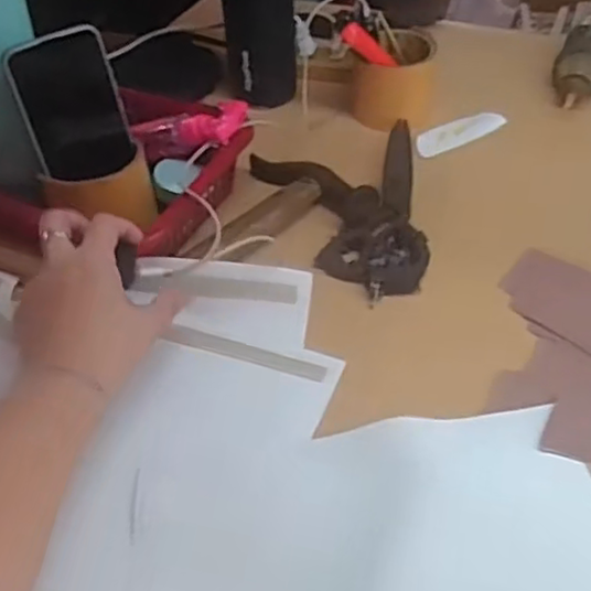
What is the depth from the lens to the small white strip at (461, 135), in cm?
74.7
